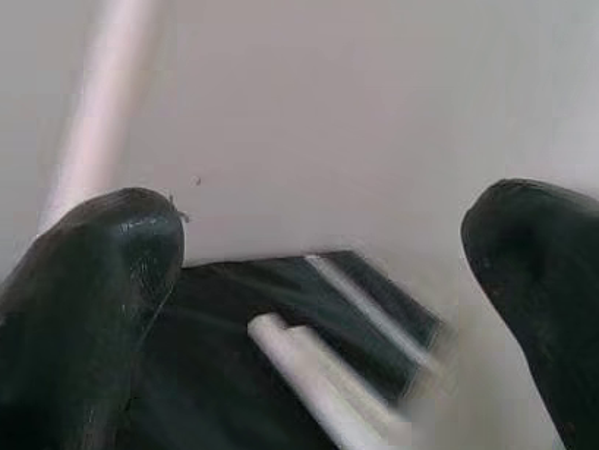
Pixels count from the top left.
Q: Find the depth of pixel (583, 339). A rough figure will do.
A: 7 centimeters
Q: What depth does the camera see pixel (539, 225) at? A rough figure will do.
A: 8 centimeters
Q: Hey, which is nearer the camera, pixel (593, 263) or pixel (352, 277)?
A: Pixel (593, 263)
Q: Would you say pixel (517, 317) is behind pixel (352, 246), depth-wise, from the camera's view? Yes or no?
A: No
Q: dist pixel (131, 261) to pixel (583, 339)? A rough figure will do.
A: 6 centimeters
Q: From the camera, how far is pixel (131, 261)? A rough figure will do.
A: 8 centimeters
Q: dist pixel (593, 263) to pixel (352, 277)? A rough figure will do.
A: 77 centimeters
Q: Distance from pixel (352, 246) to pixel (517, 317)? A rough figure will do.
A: 74 centimeters
